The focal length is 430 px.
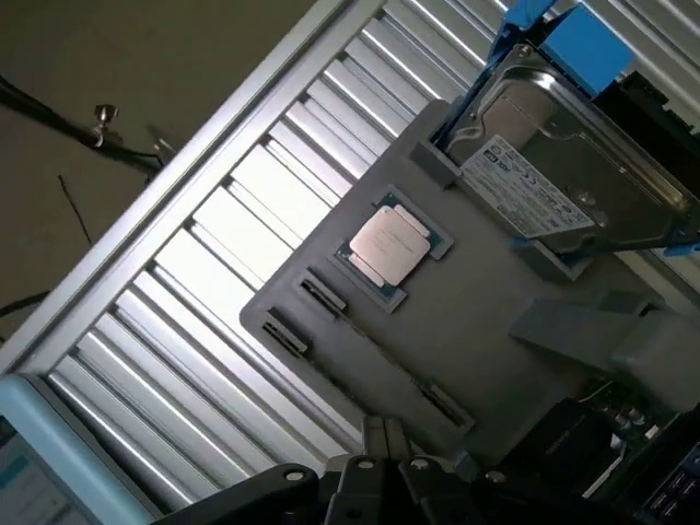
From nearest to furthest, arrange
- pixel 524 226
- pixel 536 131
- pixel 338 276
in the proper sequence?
pixel 536 131
pixel 524 226
pixel 338 276

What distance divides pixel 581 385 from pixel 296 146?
25.4cm

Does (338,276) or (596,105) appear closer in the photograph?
(596,105)

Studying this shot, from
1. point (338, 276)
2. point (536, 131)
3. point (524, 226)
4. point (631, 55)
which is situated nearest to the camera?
point (631, 55)

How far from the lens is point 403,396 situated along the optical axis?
0.952ft

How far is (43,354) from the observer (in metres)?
0.30

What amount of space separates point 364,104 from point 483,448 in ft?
0.82

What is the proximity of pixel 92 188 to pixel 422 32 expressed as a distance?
3.841 ft

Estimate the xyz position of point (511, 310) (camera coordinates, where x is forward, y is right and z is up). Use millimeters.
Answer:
(292, 110, -29)

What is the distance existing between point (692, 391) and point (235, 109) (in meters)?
0.29

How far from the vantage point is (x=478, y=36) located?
30.4 cm

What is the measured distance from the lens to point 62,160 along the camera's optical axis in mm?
1192

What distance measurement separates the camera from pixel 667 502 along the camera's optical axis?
0.27m

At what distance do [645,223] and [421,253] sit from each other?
0.432ft

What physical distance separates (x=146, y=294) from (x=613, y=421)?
0.987 feet

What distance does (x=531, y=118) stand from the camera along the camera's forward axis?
169 mm

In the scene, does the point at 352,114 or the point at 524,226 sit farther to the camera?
the point at 352,114

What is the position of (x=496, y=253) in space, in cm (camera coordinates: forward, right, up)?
(29.2, 10.0, 1.0)

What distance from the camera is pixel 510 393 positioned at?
291 millimetres

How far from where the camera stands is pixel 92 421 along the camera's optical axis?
29.6 centimetres

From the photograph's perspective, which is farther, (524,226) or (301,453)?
(301,453)

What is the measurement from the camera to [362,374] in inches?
11.44

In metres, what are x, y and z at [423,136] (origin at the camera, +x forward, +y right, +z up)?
(0.256, 0.045, 0.078)
